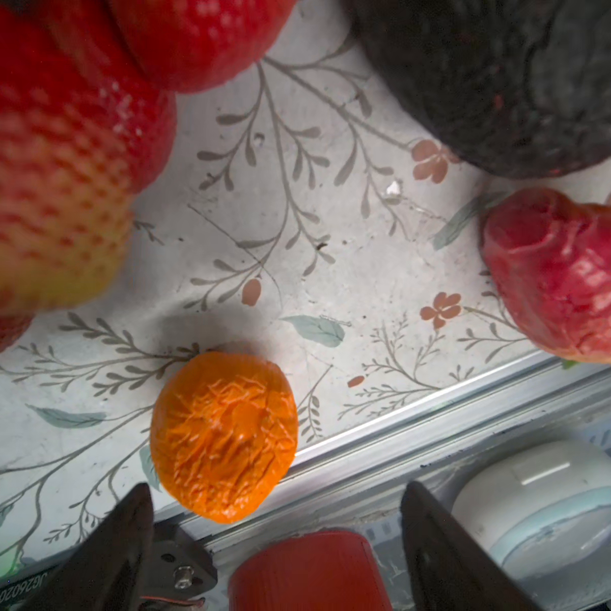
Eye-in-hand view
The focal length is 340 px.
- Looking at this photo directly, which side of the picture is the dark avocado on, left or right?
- Right.
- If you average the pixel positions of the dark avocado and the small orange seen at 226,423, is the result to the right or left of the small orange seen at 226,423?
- Right.
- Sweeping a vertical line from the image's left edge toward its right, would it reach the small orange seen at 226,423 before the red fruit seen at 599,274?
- Yes.
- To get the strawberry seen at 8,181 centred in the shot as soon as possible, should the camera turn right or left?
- Left.
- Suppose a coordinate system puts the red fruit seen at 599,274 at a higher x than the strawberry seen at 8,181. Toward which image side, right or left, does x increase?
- Right.
